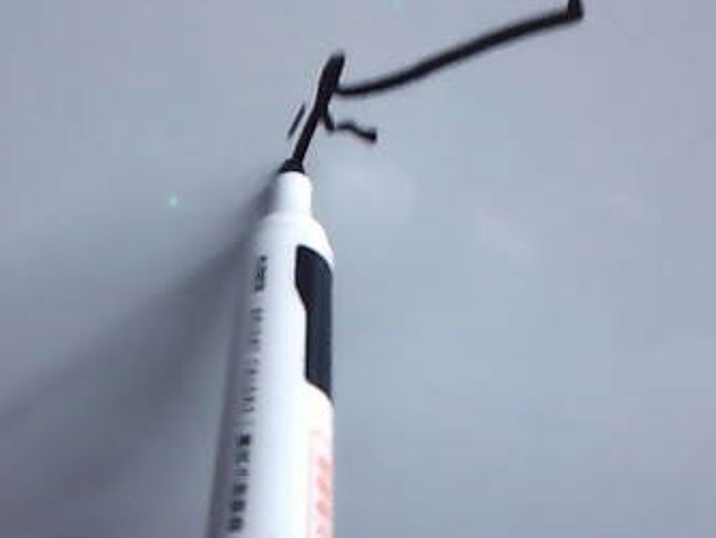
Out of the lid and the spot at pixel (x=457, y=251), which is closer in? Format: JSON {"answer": null}
